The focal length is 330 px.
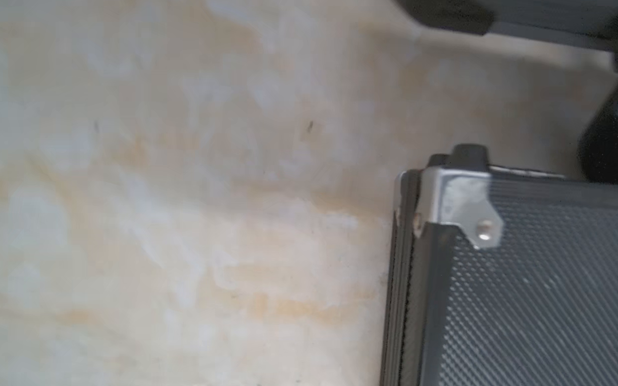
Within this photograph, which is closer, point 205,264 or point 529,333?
point 529,333

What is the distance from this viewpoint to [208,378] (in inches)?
6.26

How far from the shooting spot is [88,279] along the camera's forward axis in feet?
0.52

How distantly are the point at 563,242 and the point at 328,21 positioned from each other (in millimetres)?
123

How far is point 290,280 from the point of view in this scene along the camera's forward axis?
15.6 centimetres

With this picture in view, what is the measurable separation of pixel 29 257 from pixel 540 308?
0.20 m

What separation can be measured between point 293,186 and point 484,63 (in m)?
0.10

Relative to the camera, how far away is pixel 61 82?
157 mm

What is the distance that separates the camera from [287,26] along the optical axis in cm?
15.3

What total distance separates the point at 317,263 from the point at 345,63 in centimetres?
8.4

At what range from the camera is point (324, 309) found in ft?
0.51

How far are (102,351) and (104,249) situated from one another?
0.143 feet

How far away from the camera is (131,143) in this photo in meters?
0.16

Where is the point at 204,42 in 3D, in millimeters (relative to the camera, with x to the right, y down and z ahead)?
(-41, -56, 155)

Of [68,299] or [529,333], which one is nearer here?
[529,333]

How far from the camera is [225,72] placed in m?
0.15

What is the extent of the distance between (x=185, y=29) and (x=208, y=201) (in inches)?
2.58

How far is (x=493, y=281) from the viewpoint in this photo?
0.322 feet

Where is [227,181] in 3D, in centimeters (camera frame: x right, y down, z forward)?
(-3.4, -0.3, 15.5)

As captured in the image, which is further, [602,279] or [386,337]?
[386,337]

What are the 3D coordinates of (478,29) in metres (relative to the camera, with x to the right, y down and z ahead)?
(0.066, -0.059, 0.128)
